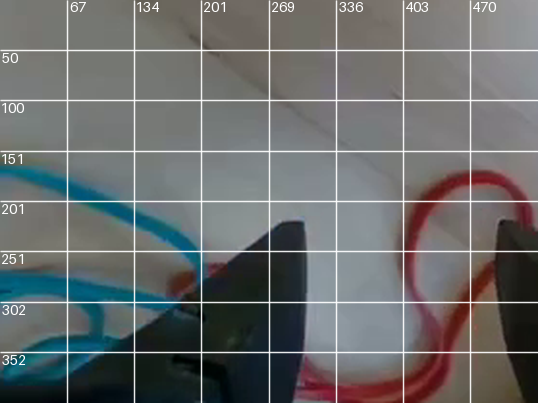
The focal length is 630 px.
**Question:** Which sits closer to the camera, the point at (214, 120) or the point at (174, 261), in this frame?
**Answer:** point at (214, 120)

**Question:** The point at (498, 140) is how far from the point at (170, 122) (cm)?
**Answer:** 7.9

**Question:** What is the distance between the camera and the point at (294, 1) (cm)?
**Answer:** 12.9

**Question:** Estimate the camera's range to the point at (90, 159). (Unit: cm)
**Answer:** 14.9

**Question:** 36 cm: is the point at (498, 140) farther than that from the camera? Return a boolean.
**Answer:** False

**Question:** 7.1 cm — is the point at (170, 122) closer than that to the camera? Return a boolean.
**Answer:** False

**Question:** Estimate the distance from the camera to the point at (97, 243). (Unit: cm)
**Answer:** 16.2

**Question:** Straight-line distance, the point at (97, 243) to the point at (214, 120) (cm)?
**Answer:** 4.5

